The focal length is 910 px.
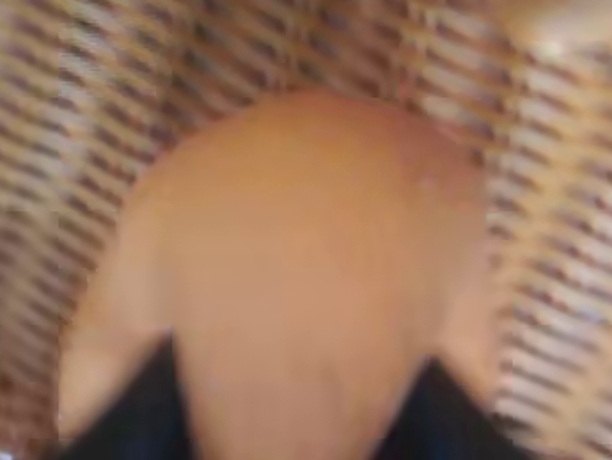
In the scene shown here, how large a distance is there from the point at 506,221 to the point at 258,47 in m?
0.057

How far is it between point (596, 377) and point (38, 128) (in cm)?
11.9

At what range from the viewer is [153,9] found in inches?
6.46

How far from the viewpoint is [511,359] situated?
0.601 feet

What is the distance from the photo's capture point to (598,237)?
172mm

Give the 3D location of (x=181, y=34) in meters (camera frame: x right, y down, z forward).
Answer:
(-0.023, -0.036, 0.165)

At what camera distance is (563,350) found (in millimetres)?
182

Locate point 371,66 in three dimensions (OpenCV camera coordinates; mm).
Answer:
(12, -30, 164)

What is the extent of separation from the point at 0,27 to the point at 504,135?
0.096 m

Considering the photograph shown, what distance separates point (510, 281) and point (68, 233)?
87 millimetres

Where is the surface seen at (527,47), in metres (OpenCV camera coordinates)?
(0.039, -0.032, 0.160)

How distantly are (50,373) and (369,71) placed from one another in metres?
0.093

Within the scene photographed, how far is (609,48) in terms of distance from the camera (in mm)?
159

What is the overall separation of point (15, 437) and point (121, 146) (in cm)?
6.8

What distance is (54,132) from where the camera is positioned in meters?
0.175

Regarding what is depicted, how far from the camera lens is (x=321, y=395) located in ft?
0.294

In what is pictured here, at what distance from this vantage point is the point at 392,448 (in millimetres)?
90

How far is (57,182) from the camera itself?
0.585 ft
